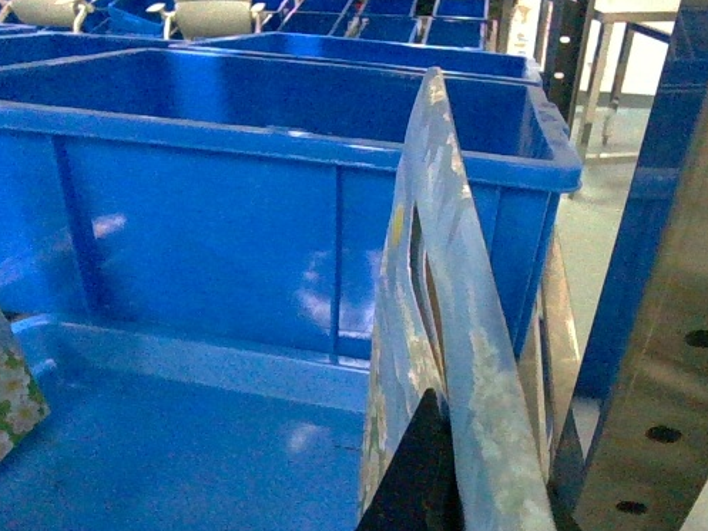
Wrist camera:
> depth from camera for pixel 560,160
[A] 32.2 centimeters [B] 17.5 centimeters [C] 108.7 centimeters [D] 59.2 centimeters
A
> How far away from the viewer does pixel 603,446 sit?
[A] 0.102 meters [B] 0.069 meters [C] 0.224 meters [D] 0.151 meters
C
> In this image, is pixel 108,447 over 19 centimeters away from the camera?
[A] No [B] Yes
B
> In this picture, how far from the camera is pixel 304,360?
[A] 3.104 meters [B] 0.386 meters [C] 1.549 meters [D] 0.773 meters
B
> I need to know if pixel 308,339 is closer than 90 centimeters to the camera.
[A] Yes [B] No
A
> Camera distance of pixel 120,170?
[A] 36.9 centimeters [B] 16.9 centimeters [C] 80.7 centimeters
A
